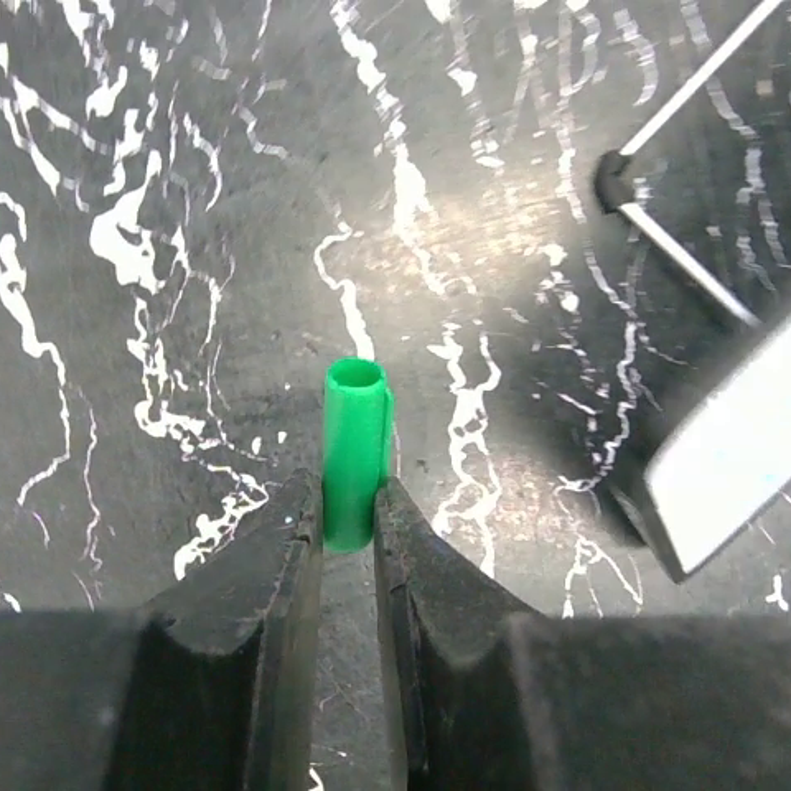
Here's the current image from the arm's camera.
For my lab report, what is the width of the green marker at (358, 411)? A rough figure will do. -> Approximately 13 mm.
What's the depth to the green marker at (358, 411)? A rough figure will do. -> The camera is 124 mm from the green marker at (358, 411).
